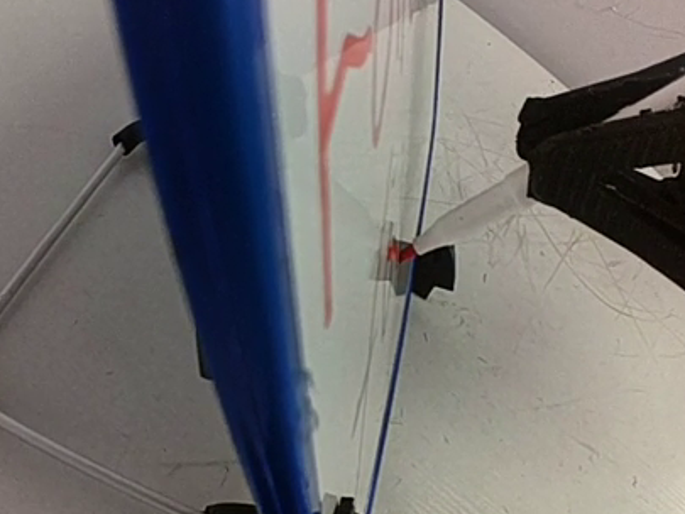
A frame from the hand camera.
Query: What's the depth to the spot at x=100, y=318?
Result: Around 201 mm
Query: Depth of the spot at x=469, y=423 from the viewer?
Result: Around 255 mm
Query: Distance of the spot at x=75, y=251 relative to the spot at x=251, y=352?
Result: Around 191 mm
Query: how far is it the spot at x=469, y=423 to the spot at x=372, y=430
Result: Around 55 mm
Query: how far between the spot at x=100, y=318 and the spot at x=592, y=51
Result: Around 658 mm
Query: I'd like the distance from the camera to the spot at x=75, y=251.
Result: Around 213 mm
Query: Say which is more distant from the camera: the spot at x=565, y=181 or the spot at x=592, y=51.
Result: The spot at x=592, y=51
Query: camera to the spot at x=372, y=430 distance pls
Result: Around 226 mm
